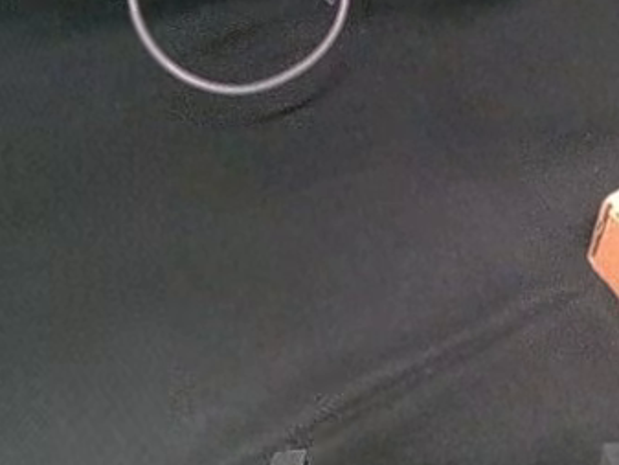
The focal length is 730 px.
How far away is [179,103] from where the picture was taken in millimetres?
323

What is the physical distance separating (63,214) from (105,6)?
119 mm

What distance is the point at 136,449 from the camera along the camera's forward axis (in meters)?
0.248

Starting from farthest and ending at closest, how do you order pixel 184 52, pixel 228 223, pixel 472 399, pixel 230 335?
pixel 184 52 > pixel 228 223 > pixel 230 335 > pixel 472 399

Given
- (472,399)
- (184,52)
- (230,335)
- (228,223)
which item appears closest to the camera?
(472,399)

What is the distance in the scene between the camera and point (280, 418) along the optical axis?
9.68 inches

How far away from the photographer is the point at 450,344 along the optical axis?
9.80 inches

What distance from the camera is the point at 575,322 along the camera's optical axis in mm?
246

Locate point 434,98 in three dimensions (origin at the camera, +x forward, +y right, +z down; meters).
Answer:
(0.306, 0.054, -0.058)

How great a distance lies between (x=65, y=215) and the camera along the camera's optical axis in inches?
11.85

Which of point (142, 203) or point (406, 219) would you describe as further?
point (142, 203)

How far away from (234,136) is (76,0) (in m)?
0.123

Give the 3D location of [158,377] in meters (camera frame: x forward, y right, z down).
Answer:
(0.260, -0.051, 0.050)

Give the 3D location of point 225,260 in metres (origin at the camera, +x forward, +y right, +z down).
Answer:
(0.280, -0.031, 0.010)

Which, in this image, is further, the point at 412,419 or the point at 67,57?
the point at 67,57

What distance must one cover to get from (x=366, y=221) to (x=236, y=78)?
0.096 metres

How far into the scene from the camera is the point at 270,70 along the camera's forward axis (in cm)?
32.6

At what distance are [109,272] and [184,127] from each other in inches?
2.80

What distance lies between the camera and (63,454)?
25.1 cm

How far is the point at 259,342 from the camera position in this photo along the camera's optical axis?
261mm

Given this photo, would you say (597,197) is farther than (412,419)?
Yes

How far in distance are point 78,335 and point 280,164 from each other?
10.0 cm

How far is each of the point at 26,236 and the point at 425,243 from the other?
156 mm
